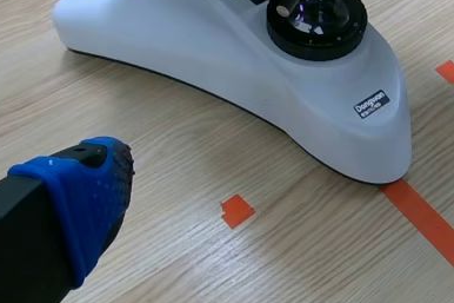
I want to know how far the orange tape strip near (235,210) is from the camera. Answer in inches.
12.4 inches.
